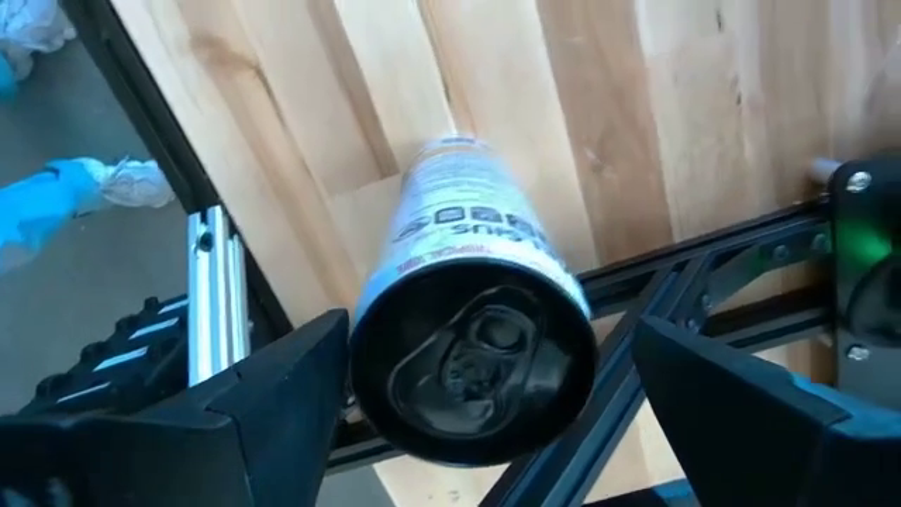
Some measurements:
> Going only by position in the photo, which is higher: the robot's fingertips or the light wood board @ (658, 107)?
the light wood board @ (658, 107)
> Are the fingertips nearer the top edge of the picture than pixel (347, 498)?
yes
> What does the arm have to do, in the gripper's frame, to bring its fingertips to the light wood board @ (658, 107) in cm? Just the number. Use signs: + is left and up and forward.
[-8.9, +4.4, +14.4]
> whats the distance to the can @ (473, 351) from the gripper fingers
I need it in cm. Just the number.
1.3
